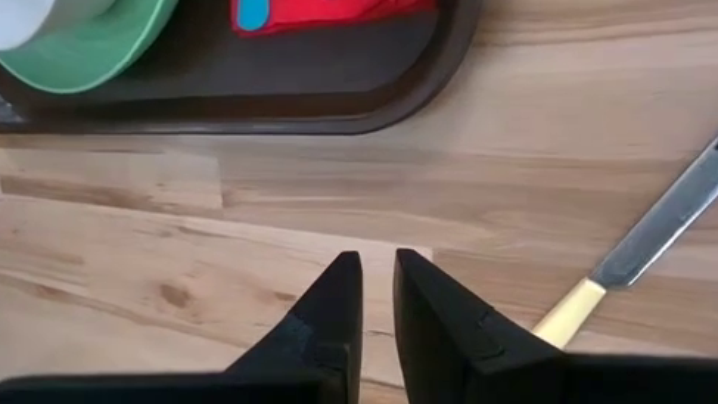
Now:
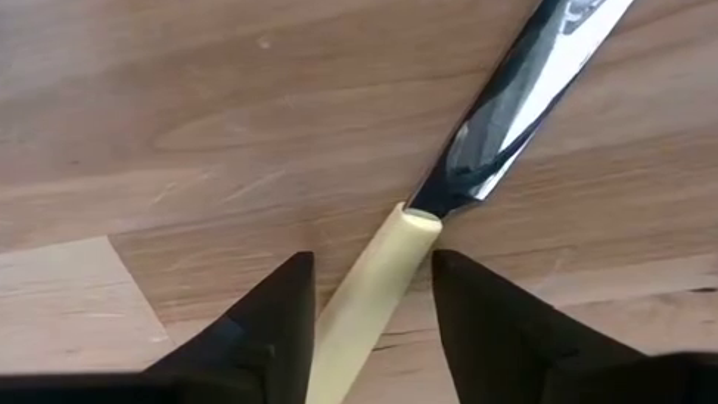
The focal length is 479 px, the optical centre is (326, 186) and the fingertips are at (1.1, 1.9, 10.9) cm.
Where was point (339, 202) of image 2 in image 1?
[541, 266]
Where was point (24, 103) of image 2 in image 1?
[434, 184]
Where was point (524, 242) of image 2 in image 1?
[632, 316]
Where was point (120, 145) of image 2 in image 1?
[463, 211]
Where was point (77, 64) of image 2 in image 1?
[464, 176]
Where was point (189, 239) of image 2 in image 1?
[469, 261]
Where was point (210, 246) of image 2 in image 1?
[477, 268]
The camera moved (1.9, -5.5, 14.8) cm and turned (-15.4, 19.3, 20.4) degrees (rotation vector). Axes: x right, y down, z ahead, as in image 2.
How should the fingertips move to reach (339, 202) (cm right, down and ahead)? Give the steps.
Match in image 1: (541, 266)
Lens distortion: small
With the camera's turn undone = (541, 266) rotated by (15.4, -19.3, -20.4) degrees = (361, 90)
Shift in y = 90 − 202 = -112 px
Pixels from centre = 90 − 186 = -96 px
Depth = (focal length × move down − pixels from centre × move ahead) / shift = (479 × (-5.5) − (-96) × 14.8) / (-112) = (-2634.5 − (-1420.8)) / (-112) = -1213.7 / (-112) = 10.8 cm
Right of the camera = (x − centre x) × depth / focal length = (339 − 326) × 10.8 / 479 = 0.3 cm
Down from the camera = (y − centre y) × depth / focal length = (202 − 186) × 10.8 / 479 = 0.4 cm
From the fingertips = (right, down, depth) − fingertips = (0.3, 0.4, 10.8) − (1.1, 1.9, 10.9) = (-0.8, -1.5, -0.1) cm
If I closed now, would that point be between the fingertips? maybe
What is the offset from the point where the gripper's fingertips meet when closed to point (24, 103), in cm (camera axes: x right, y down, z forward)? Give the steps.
Match in image 1: (434, 184)
Lens distortion: small
With the camera's turn undone = (434, 184) rotated by (15.4, -19.3, -20.4) degrees = (243, 45)
Shift in x = 243 − 24 = 219 px
Pixels from centre = 243 − 326 = -83 px
Depth = (focal length × move right − pixels from centre × move ahead) / shift = (479 × 1.9 − (-83) × 14.8) / 219 = (910.1 − (-1228.4)) / 219 = 2138.5 / 219 = 9.8 cm
Right of the camera = (x − centre x) × depth / focal length = (24 − 326) × 9.8 / 479 = -6.2 cm
Down from the camera = (y − centre y) × depth / focal length = (103 − 186) × 9.8 / 479 = -1.7 cm
From the fingertips = (right, down, depth) − fingertips = (-6.2, -1.7, 9.8) − (1.1, 1.9, 10.9) = (-7.3, -3.6, -1.1) cm
If I closed now, would that point be between the fingertips? no
